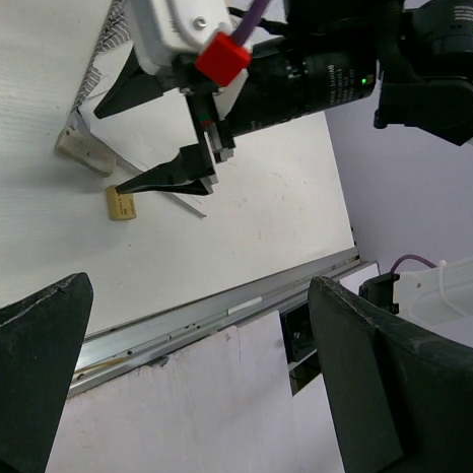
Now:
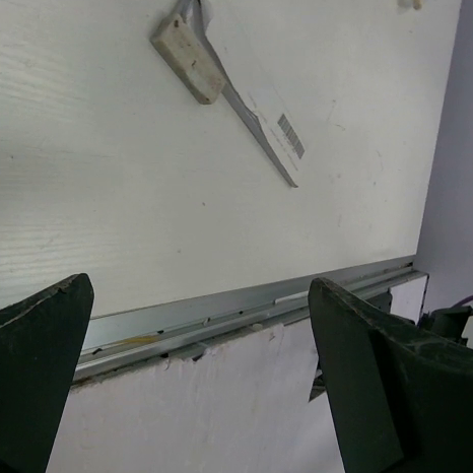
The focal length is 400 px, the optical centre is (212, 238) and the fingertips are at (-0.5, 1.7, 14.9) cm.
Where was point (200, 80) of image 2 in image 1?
[96, 162]
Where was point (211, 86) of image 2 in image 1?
[106, 163]
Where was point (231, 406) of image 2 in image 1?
[211, 402]
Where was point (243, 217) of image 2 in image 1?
[166, 249]
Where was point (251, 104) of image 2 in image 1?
[142, 166]
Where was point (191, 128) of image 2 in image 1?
[102, 195]
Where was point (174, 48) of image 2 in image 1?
[71, 148]
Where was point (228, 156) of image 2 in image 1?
[138, 207]
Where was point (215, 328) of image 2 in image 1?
[177, 341]
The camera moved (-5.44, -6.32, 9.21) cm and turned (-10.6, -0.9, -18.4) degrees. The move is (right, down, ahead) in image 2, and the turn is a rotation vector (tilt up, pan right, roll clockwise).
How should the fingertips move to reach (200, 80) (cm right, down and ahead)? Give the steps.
In image 1: (96, 162)
Lens distortion: small
Without the rotation = (96, 162) rotated by (10.6, 0.9, 18.4) degrees = (140, 49)
Parallax in x = 140 - 200 = -60 px
Pixels from centre = 140 - 212 = -72 px
Depth = (focal length · move right - pixels from centre · move ahead) / parallax = (400 · (-5.44) - (-72) · 9.21) / (-60) = (-2176 - (-663.12)) / (-60) = -1512.88 / (-60) = 25.2 cm
Right of the camera = (x - centre x) · depth / focal length = (200 - 212) · 25.2 / 400 = -0.8 cm
Down from the camera = (y - centre y) · depth / focal length = (80 - 238) · 25.2 / 400 = -10.0 cm
Offset = (right, down, depth) - fingertips = (-0.8, -10.0, 25.2) - (-0.5, 1.7, 14.9) = (-0.3, -11.7, 10.3) cm
Between the fingers? no
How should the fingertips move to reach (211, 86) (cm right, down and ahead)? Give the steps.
In image 1: (106, 163)
Lens distortion: small
Without the rotation = (106, 163) rotated by (10.6, 0.9, 18.4) degrees = (149, 53)
Parallax in x = 149 - 211 = -62 px
Pixels from centre = 149 - 212 = -63 px
Depth = (focal length · move right - pixels from centre · move ahead) / parallax = (400 · (-5.44) - (-63) · 9.21) / (-62) = (-2176 - (-580.23)) / (-62) = -1595.77 / (-62) = 25.7 cm
Right of the camera = (x - centre x) · depth / focal length = (211 - 212) · 25.7 / 400 = -0.1 cm
Down from the camera = (y - centre y) · depth / focal length = (86 - 238) · 25.7 / 400 = -9.8 cm
Offset = (right, down, depth) - fingertips = (-0.1, -9.8, 25.7) - (-0.5, 1.7, 14.9) = (0.4, -11.5, 10.8) cm
Between the fingers? no
